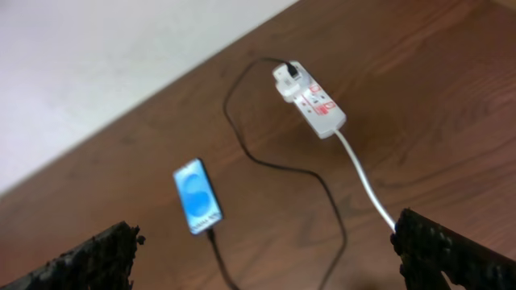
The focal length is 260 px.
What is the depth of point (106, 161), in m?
0.719
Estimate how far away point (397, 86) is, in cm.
50.9
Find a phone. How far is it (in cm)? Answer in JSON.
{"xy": [201, 209], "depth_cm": 54.1}
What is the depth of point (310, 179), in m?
0.494
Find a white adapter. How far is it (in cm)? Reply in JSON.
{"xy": [300, 89], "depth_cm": 53.6}
